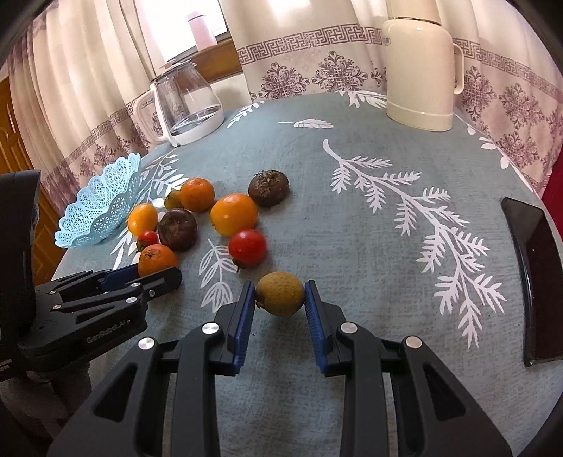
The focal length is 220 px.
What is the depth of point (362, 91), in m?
0.388
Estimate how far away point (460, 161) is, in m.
0.186
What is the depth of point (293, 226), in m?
0.183
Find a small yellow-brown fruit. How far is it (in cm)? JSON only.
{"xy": [279, 293], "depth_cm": 11.2}
